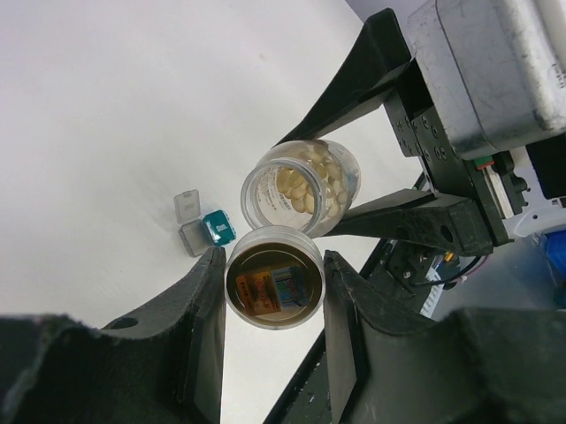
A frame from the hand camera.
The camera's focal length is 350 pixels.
### How far off is the point at column 384, row 37 from the point at column 501, row 38 (mm)?
Around 67 mm

### Need depth of the point at column 469, row 368 from the camera. [mm]
Around 36 mm

### How far back from the lens is the point at column 384, row 37 (mm)?
Around 131 mm

### Quick one: depth of the point at column 467, row 118 (mm)?
Around 85 mm

